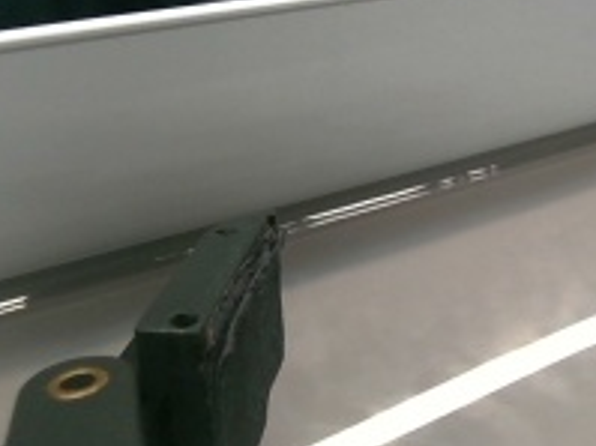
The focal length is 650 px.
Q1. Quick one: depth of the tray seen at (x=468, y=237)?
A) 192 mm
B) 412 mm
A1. A)

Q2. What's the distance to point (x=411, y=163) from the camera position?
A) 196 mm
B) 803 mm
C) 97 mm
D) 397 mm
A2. A)

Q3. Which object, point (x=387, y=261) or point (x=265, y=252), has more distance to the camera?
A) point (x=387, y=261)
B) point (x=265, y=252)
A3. A)

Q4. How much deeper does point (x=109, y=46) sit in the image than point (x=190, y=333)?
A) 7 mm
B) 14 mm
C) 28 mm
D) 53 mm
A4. D)

